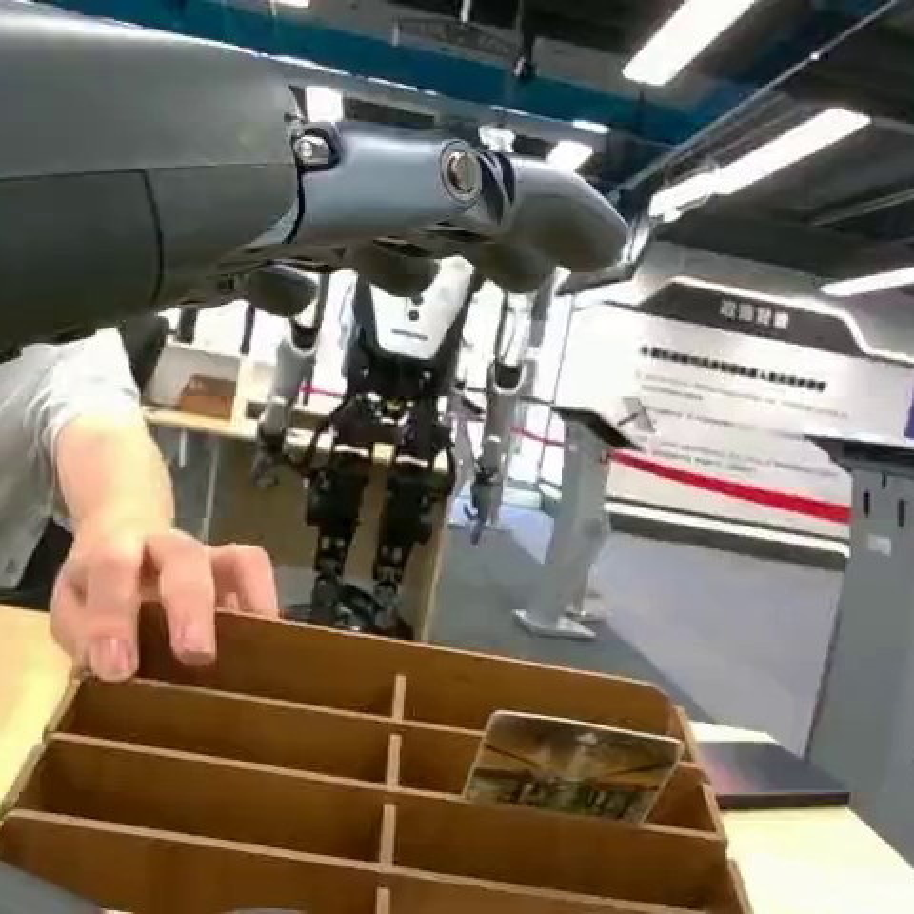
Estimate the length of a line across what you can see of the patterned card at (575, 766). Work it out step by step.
Actual span ≈ 5.6 cm
Edges: (476, 754), (669, 779)
Span in the image = sqrt((669 - 476)^2 + (779 - 754)^2) = 195 px
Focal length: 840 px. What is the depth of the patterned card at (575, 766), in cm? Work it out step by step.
Distance from the camera = focal length * actual span / span in the image = 840 * 5.6 / 195 = 24.1 cm
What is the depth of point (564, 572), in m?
3.405
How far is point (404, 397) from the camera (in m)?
2.173
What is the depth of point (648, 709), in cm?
29.1
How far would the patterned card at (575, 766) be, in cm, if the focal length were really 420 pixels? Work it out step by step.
Distance from the camera = focal length * actual span / span in the image = 420 * 5.6 / 195 = 12.1 cm
